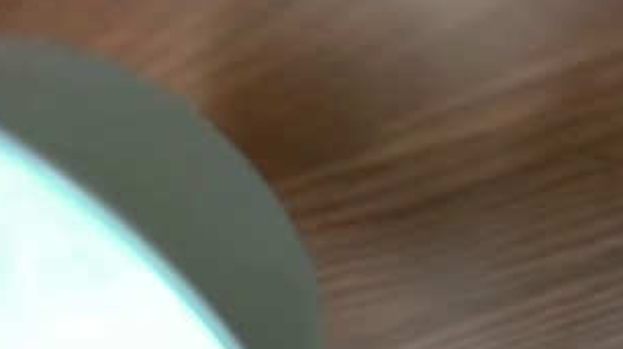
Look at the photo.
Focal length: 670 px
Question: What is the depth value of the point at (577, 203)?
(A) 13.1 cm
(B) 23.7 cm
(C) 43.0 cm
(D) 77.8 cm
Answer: B

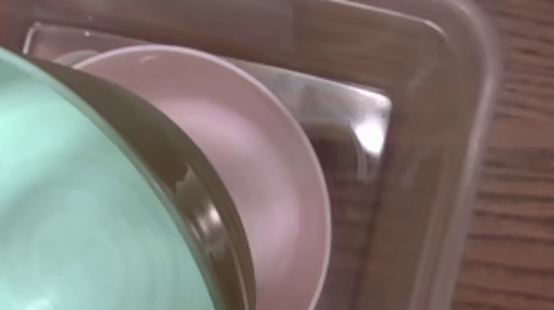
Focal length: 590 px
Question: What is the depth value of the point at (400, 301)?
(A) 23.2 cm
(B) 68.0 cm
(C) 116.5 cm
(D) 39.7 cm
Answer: A

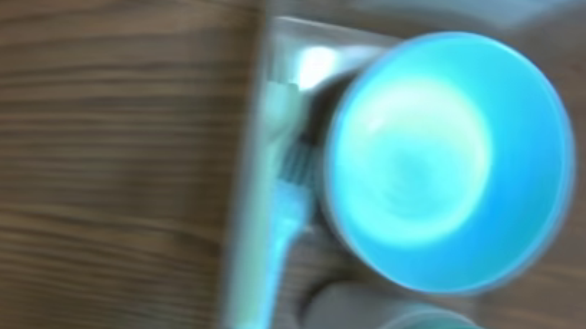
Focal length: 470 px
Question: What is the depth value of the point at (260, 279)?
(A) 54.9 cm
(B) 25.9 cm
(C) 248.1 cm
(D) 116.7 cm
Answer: B

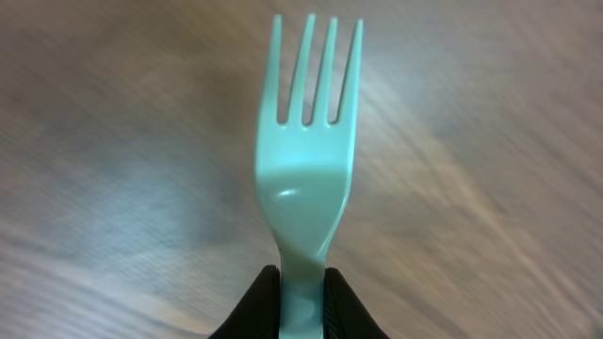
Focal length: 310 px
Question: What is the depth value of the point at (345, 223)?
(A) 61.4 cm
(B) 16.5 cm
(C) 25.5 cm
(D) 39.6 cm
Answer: B

